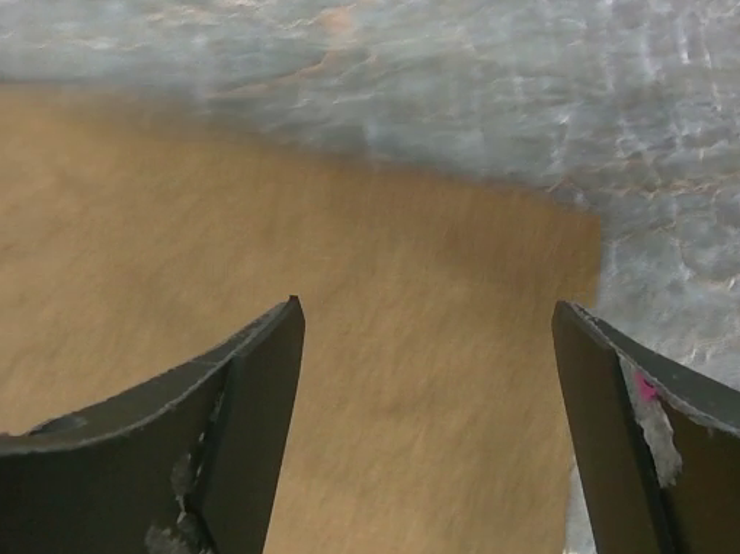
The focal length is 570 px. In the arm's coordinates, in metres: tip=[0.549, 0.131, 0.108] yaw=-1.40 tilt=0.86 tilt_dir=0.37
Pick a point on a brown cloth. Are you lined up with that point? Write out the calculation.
Brown cloth: pixel (133, 242)
Where the gripper would land if it went straight down: (477, 285)
Error right in the image ≈ -0.166 m
Error up in the image ≈ 0.018 m
Image right, in the arm's axes = (cos(yaw), sin(yaw)) = (cos(-1.40), sin(-1.40)) = (0.170, -0.985)
Image up, in the arm's axes = (-sin(yaw), cos(yaw)) = (0.985, 0.170)
Move = error right * image right + error up * image up = -0.166 * (0.170, -0.985) + 0.018 * (0.985, 0.170) = (-0.010, 0.167) m
Goal = tip + move = (0.549, 0.131) + (-0.010, 0.167) = (0.539, 0.298) m
Distance to move = sqrt((-0.010)^2 + 0.167^2) = 0.167 m
Lined up (within 0.02 m)? 0.167 >= 0.02, so no
